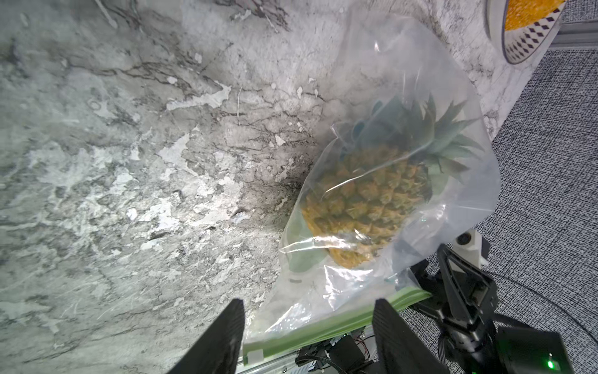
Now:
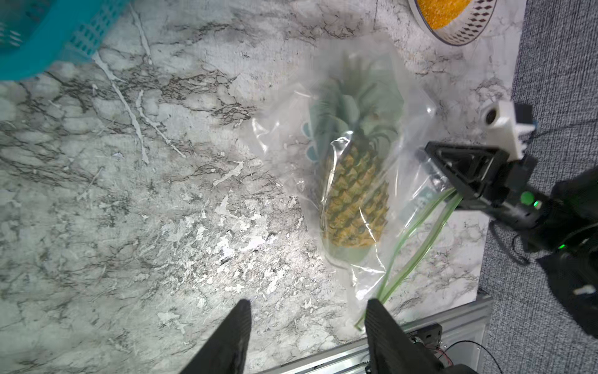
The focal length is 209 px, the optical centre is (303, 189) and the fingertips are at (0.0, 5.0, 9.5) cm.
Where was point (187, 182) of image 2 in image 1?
[111, 82]
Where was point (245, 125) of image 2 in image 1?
[254, 26]
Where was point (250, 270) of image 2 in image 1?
[196, 252]
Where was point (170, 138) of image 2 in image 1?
out of view
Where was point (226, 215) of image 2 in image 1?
[179, 166]
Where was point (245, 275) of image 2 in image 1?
[188, 258]
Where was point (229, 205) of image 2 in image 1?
[188, 152]
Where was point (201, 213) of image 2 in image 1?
[129, 150]
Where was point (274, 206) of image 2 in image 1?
[257, 173]
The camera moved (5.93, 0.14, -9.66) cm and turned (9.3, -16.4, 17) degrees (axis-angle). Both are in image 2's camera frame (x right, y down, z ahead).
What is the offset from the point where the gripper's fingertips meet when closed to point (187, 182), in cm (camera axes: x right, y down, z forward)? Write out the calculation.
Match in image 1: (111, 82)
Lens distortion: small
Corrected for the turn = (111, 82) rotated by (-9.3, 16.4, -17) degrees = (193, 175)
Disparity in y = 175 - 182 = -7 px, too small to triangulate
Estimated depth ≈ 26.4 cm
Right of the camera = (x - centre x) · depth / focal length = (187 - 303) · 26.4 / 209 = -14.7 cm
Down from the camera = (y - centre y) · depth / focal length = (182 - 189) · 26.4 / 209 = -0.9 cm
Offset = (right, down, depth) - fingertips = (-14.7, -0.9, 26.4) - (0.0, 5.0, 9.5) = (-14.7, -5.9, 16.9) cm
Between the fingers? no
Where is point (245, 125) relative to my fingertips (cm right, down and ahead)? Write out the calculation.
Match in image 1: (254, 26)
Lens distortion: small
Corrected for the turn = (254, 26) rotated by (-9.3, 16.4, -17) degrees = (281, 90)
Disparity in x = 281 - 245 = 36 px
Pixels from centre = 281 - 303 = -22 px
Depth = (focal length · move right - pixels from centre · move ahead) / disparity = (209 · 5.93 - (-22) · (-9.66)) / 36 = (1239.37 - 212.52) / 36 = 1026.85 / 36 = 28.5 cm
Right of the camera ≈ -8.0 cm
Down from the camera ≈ -8.2 cm
Offset = (right, down, depth) - fingertips = (-8.0, -8.2, 28.5) - (0.0, 5.0, 9.5) = (-8.0, -13.2, 19.0) cm
Between the fingers? no
